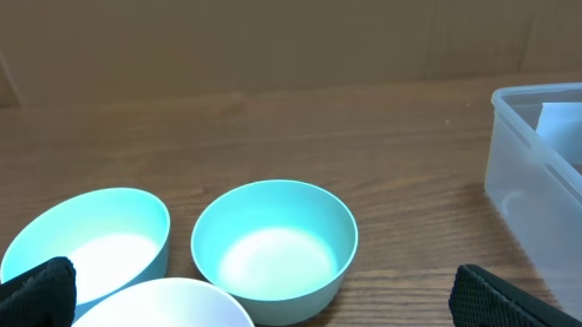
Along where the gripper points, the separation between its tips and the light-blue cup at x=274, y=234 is 19.2 cm.
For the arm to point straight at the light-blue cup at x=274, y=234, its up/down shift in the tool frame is 14.6 cm down.
